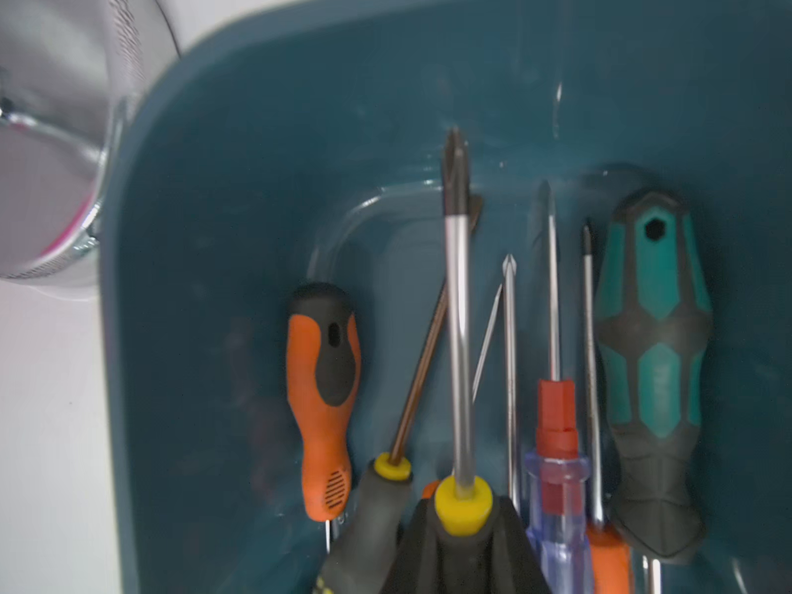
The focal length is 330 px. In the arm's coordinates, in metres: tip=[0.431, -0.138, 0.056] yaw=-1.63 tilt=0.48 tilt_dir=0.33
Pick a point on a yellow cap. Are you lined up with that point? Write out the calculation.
Yellow cap: pixel (462, 514)
Spot straight below the gripper: (462, 449)
Error right in the picture ≈ 0.007 m
Error up in the picture ≈ 0.009 m (as if seen from straight overhead; perspective puts the point's pixel below the landing spot)
Picture right, in the arm's axes = (cos(yaw), sin(yaw)) = (cos(-1.63), sin(-1.63)) = (-0.059, -0.998)
Picture up, in the arm's axes = (-sin(yaw), cos(yaw)) = (0.998, -0.059)
Move = error right × picture right + error up × picture up = 0.007 × (-0.059, -0.998) + 0.009 × (0.998, -0.059) = (0.009, -0.008) m
Target = tip + move = (0.431, -0.138) + (0.009, -0.008) = (0.440, -0.146) m
Length of the move = √(0.009² + (-0.008)²) = 0.012 m
Lined up (within 0.02 m)? 0.012 < 0.02, so yes
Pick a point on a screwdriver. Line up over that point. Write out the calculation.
Screwdriver: pixel (653, 302)
Spot straight below the gripper: (462, 449)
Error right in the picture ≈ 0.060 m
Error up in the picture ≈ 0.055 m
Picture right, in the arm's axes = (cos(yaw), sin(yaw)) = (cos(-1.63), sin(-1.63)) = (-0.059, -0.998)
Picture up, in the arm's axes = (-sin(yaw), cos(yaw)) = (0.998, -0.059)
Move = error right × picture right + error up × picture up = 0.060 × (-0.059, -0.998) + 0.055 × (0.998, -0.059) = (0.051, -0.063) m
Target = tip + move = (0.431, -0.138) + (0.051, -0.063) = (0.482, -0.201) m
Length of the move = √(0.051² + (-0.063)²) = 0.081 m
Lined up before moving (within 0.02 m)? 0.081 ≥ 0.02, so no
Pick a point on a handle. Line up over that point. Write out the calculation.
Handle: pixel (323, 353)
Spot straight below the gripper: (462, 449)
Error right in the picture ≈ -0.046 m
Error up in the picture ≈ 0.037 m
Picture right, in the arm's axes = (cos(yaw), sin(yaw)) = (cos(-1.63), sin(-1.63)) = (-0.059, -0.998)
Picture up, in the arm's axes = (-sin(yaw), cos(yaw)) = (0.998, -0.059)
Move = error right × picture right + error up × picture up = -0.046 × (-0.059, -0.998) + 0.037 × (0.998, -0.059) = (0.040, 0.044) m
Target = tip + move = (0.431, -0.138) + (0.040, 0.044) = (0.471, -0.094) m
Length of the move = √(0.040² + 0.044²) = 0.059 m
Lined up before moving (within 0.02 m)? 0.059 ≥ 0.02, so no
